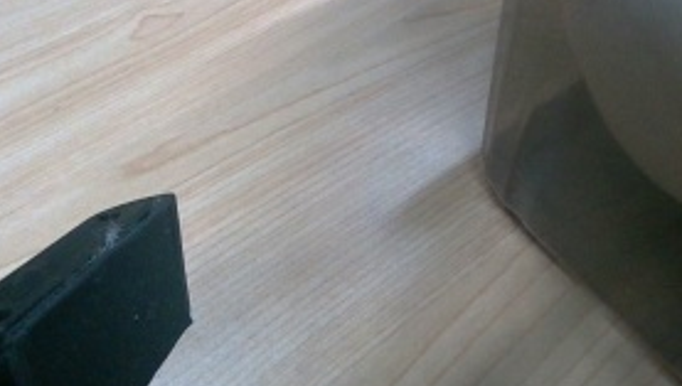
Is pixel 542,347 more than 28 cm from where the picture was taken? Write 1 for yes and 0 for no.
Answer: 0
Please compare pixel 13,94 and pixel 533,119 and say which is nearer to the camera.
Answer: Pixel 533,119
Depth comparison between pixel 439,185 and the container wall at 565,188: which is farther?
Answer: Pixel 439,185
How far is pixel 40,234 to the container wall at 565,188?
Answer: Approx. 14.7 cm
